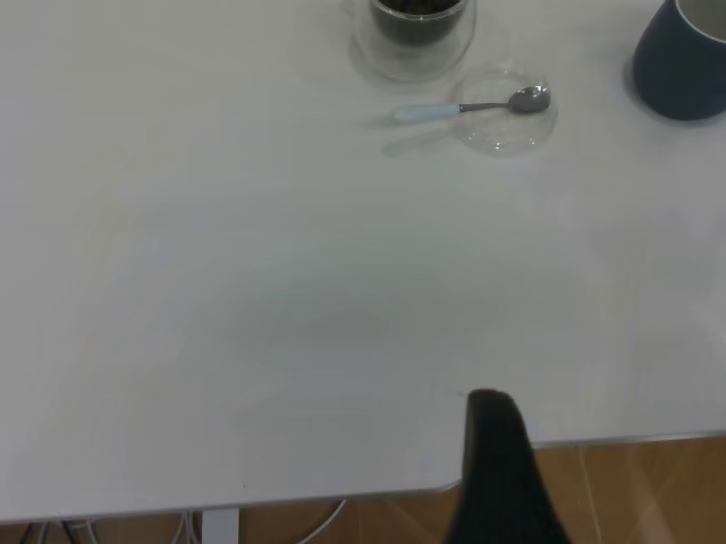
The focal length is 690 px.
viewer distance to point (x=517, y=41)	61.5 cm
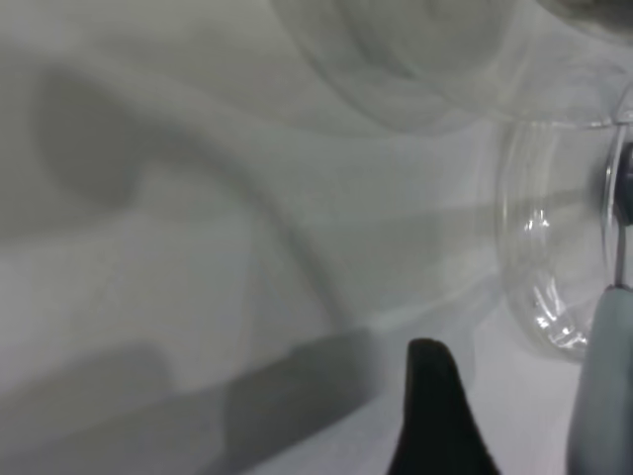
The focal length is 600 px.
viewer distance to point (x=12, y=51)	8.6 cm
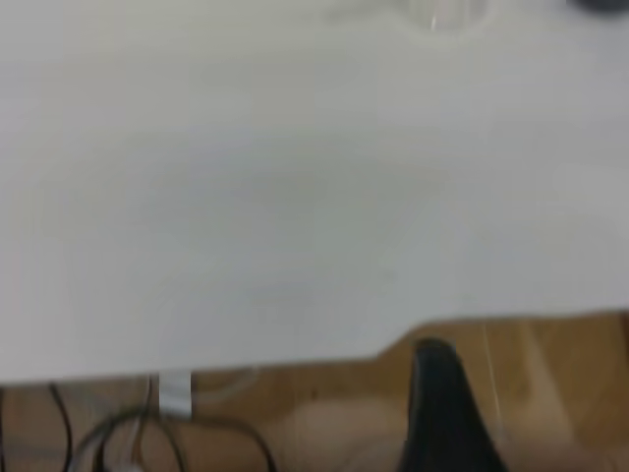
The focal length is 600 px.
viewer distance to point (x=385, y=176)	48.6 cm
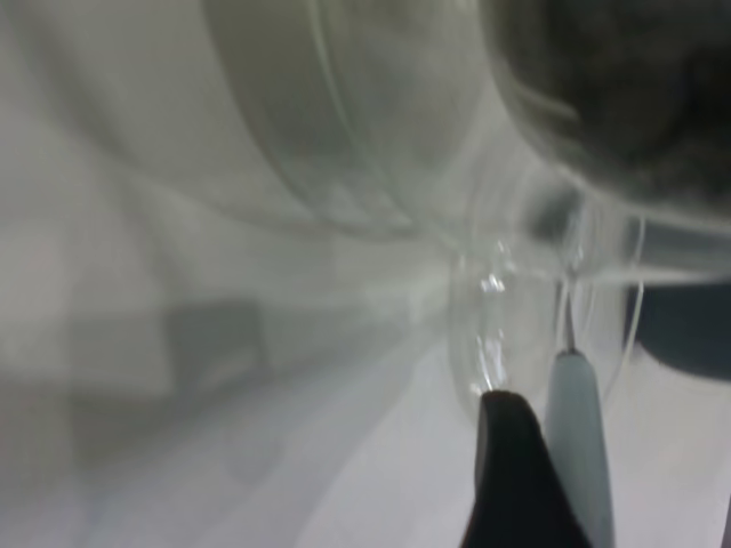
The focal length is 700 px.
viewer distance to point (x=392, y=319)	15.7 cm
